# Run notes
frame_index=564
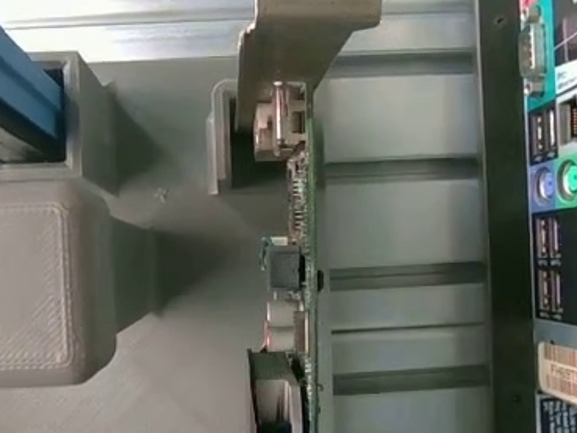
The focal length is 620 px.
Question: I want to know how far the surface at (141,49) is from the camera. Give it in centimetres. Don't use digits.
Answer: twenty-three centimetres

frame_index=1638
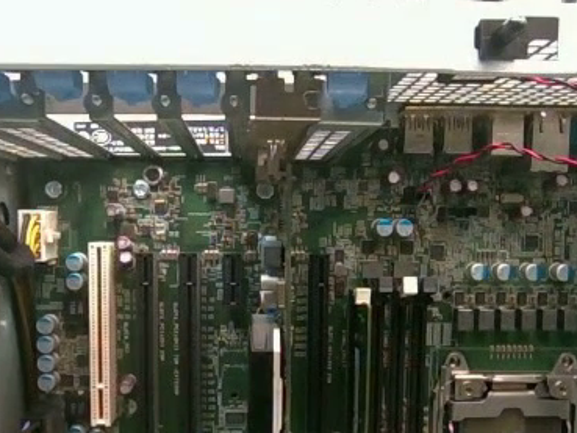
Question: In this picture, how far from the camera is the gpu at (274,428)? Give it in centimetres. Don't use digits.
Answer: twenty-two centimetres

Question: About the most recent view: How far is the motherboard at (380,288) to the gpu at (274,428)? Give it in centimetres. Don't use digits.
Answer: nine centimetres

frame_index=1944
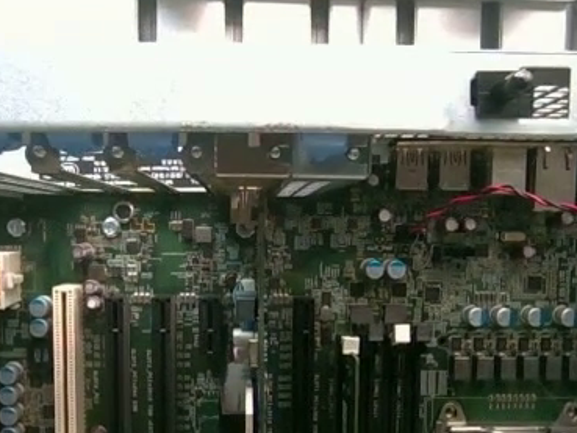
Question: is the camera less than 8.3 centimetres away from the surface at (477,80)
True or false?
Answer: false

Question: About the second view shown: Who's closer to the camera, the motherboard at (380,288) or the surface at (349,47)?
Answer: the surface at (349,47)

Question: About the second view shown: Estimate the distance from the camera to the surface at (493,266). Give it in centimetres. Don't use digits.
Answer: thirty centimetres

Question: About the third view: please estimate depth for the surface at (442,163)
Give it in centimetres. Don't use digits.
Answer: twenty-six centimetres

